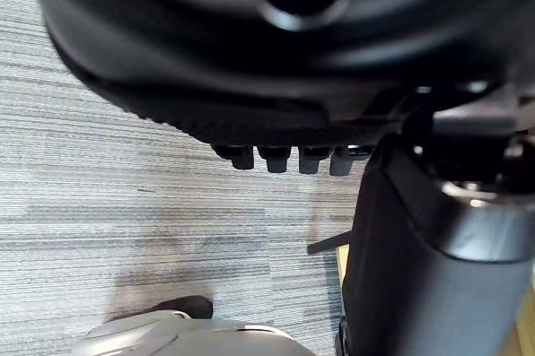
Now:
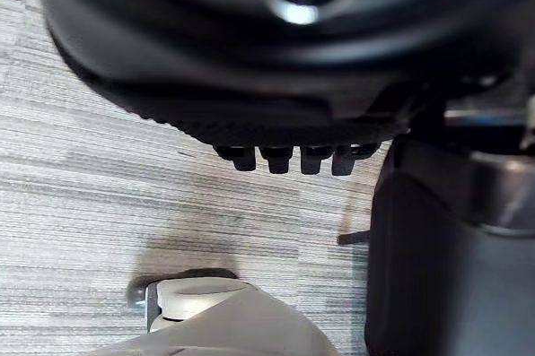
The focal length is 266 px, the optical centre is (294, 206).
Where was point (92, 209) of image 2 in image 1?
[57, 257]
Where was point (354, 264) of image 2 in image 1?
[326, 270]
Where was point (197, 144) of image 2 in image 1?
[156, 179]
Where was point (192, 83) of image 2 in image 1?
on the gripper
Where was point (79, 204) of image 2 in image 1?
[44, 255]
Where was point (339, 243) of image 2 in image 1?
[309, 253]
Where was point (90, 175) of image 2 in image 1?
[52, 225]
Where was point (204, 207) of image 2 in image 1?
[169, 239]
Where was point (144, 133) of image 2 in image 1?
[101, 176]
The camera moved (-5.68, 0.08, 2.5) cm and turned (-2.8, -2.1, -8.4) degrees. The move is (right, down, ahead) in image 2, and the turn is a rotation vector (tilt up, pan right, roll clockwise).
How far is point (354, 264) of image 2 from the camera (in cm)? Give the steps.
Match in image 1: (326, 270)
Lens distortion: small
Corrected for the turn = (326, 270) rotated by (2.8, 2.1, 8.4) degrees = (327, 261)
Shift in x = 327 − 354 = -27 px
Pixels from centre = 327 − 294 = 33 px
Depth = (focal length × move right − pixels from centre × move ahead) / shift = (266 × (-5.68) − 33 × 2.5) / (-27) = (-1510.88 − 82.5) / (-27) = -1593.38 / (-27) = 59.0 cm
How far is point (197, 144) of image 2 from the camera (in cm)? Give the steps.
Match in image 1: (156, 179)
Lens distortion: small
Corrected for the turn = (156, 179) rotated by (2.8, 2.1, 8.4) degrees = (173, 147)
Shift in x = 173 − 197 = -24 px
Pixels from centre = 173 − 294 = -121 px
Depth = (focal length × move right − pixels from centre × move ahead) / shift = (266 × (-5.68) − (-121) × 2.5) / (-24) = (-1510.88 − (-302.5)) / (-24) = -1208.38 / (-24) = 50.3 cm
